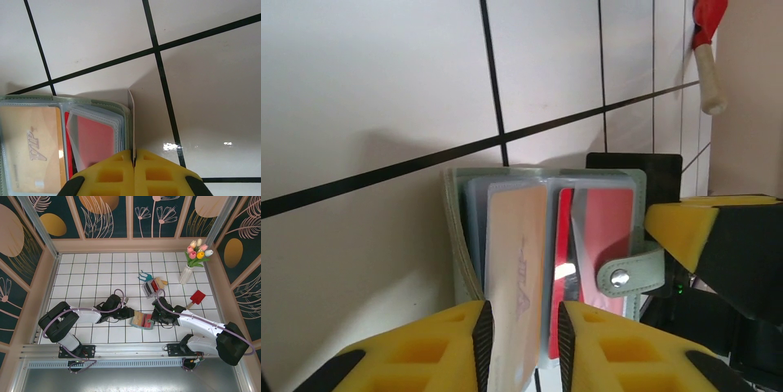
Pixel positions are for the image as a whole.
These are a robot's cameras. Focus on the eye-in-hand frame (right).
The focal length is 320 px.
If you compare the thin black card at column 634, row 161 and the red card at column 607, row 229, the one nearest the gripper jaws is the red card.
The forward distance from the fingertips along the approach axis to the card holder at column 457, row 245 is 0.023 m.
Seen from the gripper's frame, the fingertips reach the orange card at column 516, row 245 by moving 0.003 m to the left, 0.003 m up and 0.031 m forward.
The up/down offset of the red trowel at column 708, row 49 from the tool axis, in the gripper frame, is 0.062 m up.
The red trowel at column 708, row 49 lies ahead of the gripper tips, along the gripper axis, by 0.313 m.
